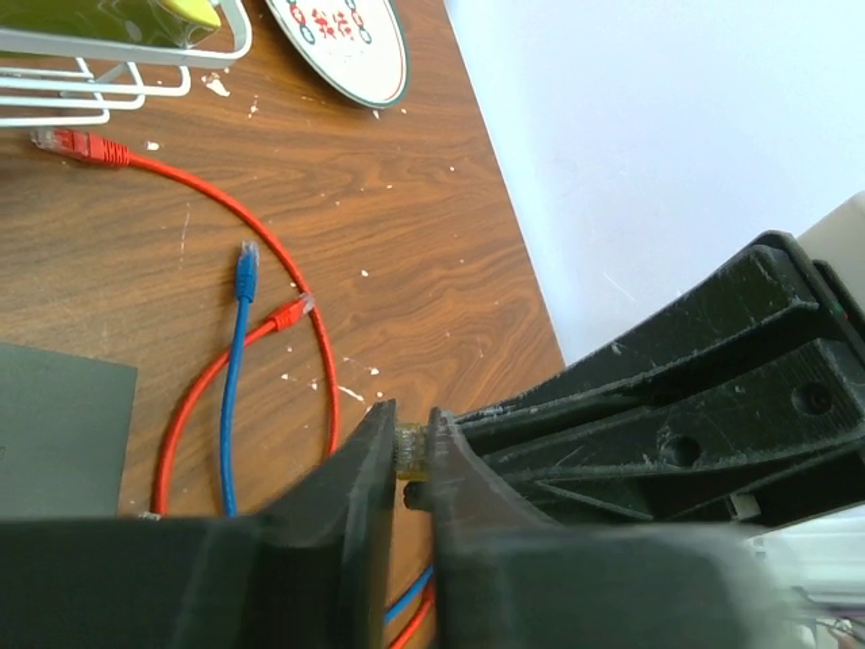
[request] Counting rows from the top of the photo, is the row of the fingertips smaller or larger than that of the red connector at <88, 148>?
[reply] larger
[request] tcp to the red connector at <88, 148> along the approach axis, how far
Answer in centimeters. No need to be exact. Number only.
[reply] 17
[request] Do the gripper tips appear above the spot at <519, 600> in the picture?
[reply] yes
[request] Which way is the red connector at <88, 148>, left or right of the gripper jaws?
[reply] left
